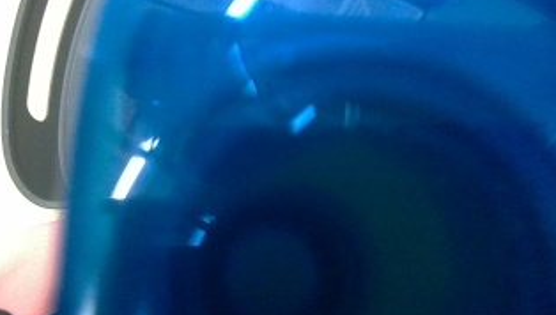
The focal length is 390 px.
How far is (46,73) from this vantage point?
0.193 m

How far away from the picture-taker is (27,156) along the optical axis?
171 mm

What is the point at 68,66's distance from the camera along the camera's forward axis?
0.664ft

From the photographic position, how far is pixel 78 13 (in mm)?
208

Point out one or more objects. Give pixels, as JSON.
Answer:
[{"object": "blue translucent container", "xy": [349, 186]}]

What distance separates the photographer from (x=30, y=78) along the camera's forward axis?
0.179 m

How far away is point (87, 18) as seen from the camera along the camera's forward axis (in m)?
0.209
